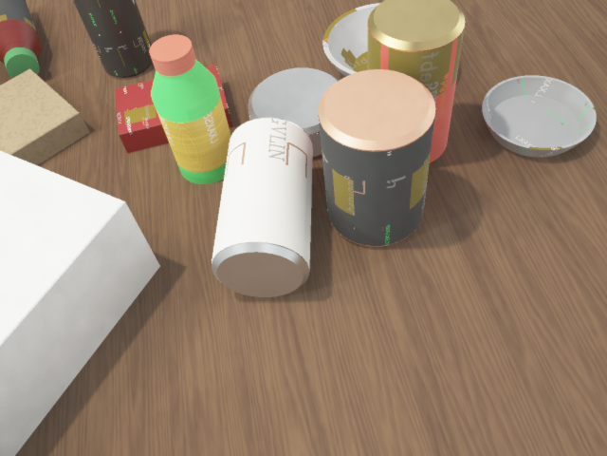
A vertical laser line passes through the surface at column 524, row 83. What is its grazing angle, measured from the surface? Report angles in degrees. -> 23 deg
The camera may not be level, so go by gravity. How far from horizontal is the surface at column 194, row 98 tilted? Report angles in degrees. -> 63 deg
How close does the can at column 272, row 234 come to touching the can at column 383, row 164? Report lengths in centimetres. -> 1 centimetre
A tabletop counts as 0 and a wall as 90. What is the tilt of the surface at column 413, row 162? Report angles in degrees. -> 90 deg
